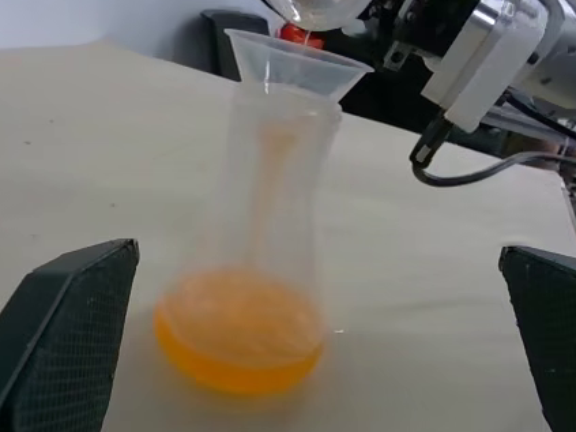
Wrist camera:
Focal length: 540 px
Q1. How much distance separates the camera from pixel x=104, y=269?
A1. 0.084m

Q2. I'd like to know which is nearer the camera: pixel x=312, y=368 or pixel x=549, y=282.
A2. pixel x=549, y=282

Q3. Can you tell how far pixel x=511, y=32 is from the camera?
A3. 0.219m

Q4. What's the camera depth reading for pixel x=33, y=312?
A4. 0.067m

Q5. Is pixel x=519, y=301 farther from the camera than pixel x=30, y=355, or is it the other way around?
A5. pixel x=519, y=301

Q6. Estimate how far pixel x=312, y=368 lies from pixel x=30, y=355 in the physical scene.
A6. 0.245m

